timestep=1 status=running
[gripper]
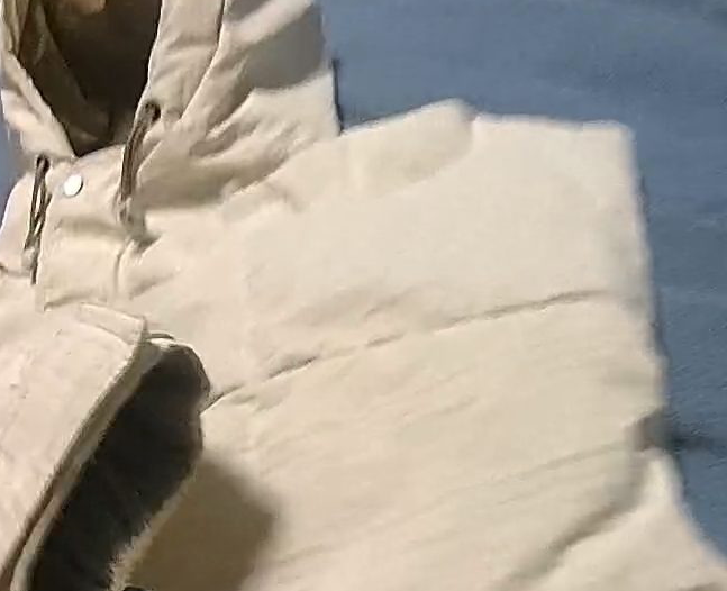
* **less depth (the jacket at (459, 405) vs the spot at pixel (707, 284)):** the jacket at (459, 405)
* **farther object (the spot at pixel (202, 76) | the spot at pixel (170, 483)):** the spot at pixel (202, 76)
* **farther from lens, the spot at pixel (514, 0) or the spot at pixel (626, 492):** the spot at pixel (514, 0)
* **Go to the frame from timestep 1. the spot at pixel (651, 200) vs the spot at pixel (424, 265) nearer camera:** the spot at pixel (424, 265)
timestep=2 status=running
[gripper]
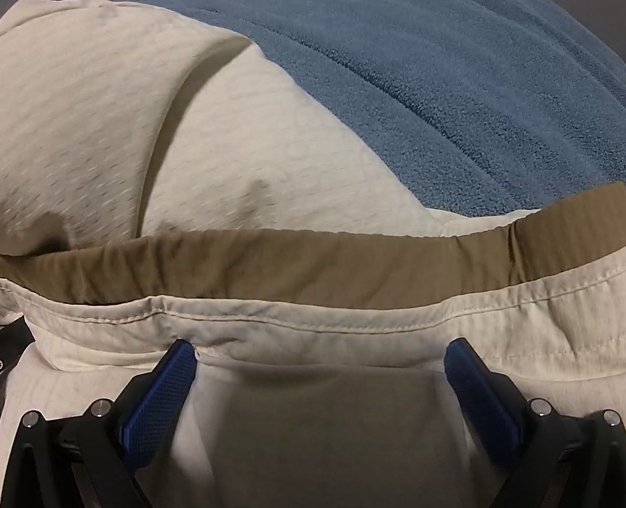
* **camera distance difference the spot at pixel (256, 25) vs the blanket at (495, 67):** 4 centimetres
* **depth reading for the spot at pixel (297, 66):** 15 centimetres
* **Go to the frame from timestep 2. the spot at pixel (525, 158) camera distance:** 11 centimetres
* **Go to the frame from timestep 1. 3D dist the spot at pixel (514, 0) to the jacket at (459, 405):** 44 centimetres
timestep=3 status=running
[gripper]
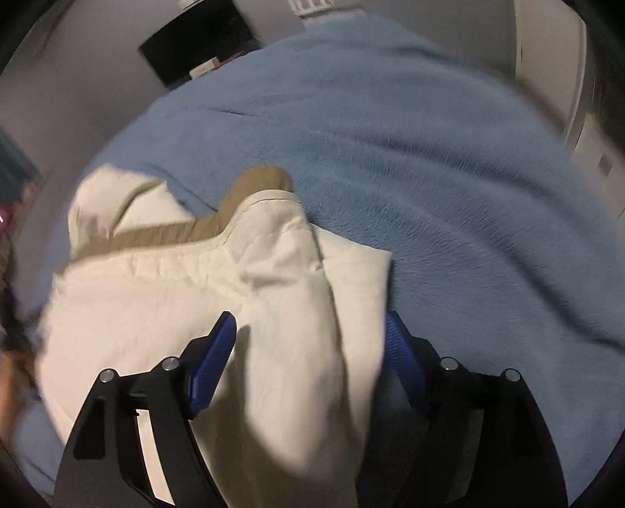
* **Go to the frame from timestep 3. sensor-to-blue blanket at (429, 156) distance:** 16 centimetres
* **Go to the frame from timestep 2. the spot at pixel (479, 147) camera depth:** 12 centimetres
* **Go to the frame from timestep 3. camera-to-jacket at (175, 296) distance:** 15 centimetres
